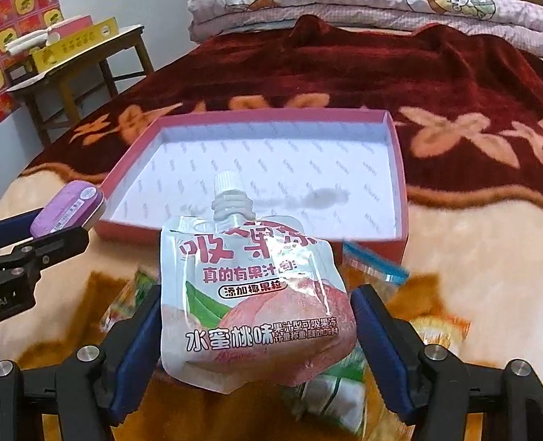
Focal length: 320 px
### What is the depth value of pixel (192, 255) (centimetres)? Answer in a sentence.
The distance between the lens and pixel (192, 255) is 10.9 cm.

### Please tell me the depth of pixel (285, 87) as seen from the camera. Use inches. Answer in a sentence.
Pixel (285, 87) is at a depth of 18.5 in.

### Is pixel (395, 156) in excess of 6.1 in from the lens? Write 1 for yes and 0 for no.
1

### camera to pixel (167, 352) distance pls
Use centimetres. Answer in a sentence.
The distance between the lens and pixel (167, 352) is 9.0 cm.

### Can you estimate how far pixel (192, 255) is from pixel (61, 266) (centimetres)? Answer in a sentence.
Pixel (192, 255) lies at a distance from pixel (61, 266) of about 24.6 cm.

